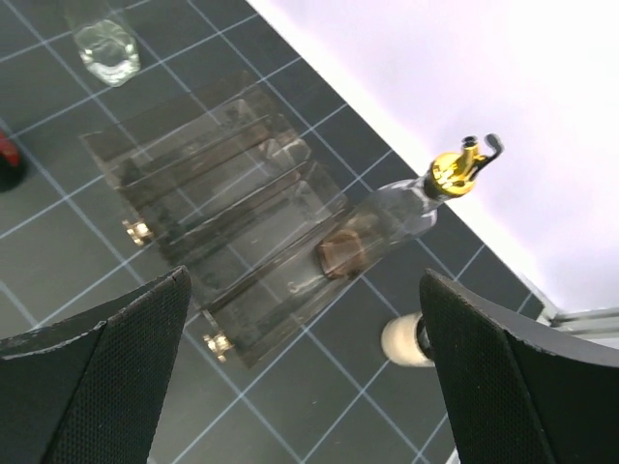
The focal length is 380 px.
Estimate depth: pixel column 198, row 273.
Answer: Roughly 46.8 cm.
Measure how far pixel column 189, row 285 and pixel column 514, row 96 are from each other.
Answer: Roughly 44.6 cm.
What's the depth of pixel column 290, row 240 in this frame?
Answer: Roughly 51.2 cm.
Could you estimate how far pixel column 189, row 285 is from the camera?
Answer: Roughly 15.0 cm.
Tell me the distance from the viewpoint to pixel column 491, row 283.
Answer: Roughly 57.4 cm.
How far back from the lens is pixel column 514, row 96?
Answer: Roughly 44.0 cm.
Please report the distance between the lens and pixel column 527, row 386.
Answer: Roughly 7.7 cm.
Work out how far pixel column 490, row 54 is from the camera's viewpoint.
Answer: Roughly 42.8 cm.
